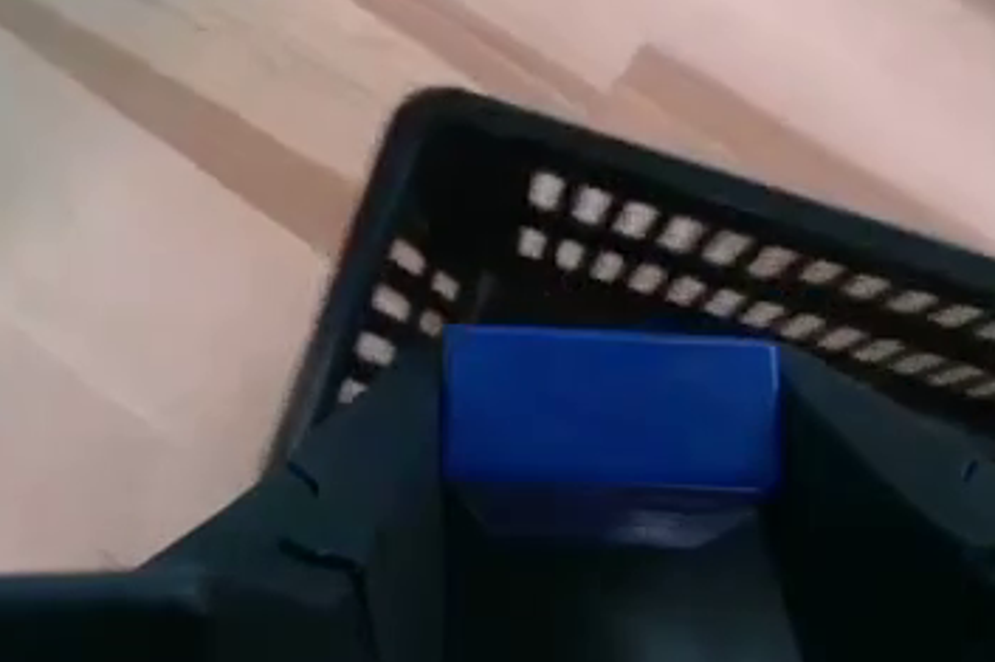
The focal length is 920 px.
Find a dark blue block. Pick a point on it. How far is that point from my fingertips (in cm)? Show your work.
Where the fingertips would meet: at (616, 378), depth ≈ 10.9 cm
Dark blue block: at (607, 423), depth ≈ 9.0 cm
Forward = object depth - fingertip depth = 9.0 - 10.9 = -1.9 cm
Right of the fingertips ≈ -0.3 cm
Down from the fingertips ≈ 0.1 cm
Straight-line distance = √(forward² + right² + down²) = √((-1.9)² + (-0.3)² + 0.1²) = 1.9 cm
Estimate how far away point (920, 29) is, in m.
0.18
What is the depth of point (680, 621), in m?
0.15
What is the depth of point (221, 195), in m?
0.17
